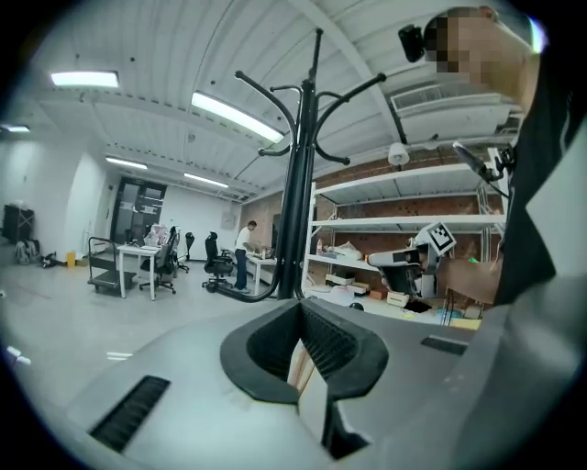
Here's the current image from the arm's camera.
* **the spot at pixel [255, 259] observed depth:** 280 cm
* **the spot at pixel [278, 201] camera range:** 360 cm
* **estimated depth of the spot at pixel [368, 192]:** 156 cm
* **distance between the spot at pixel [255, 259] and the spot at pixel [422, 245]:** 285 cm
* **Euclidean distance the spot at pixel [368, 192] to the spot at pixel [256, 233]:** 340 cm
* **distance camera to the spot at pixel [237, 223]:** 526 cm
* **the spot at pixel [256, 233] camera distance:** 417 cm
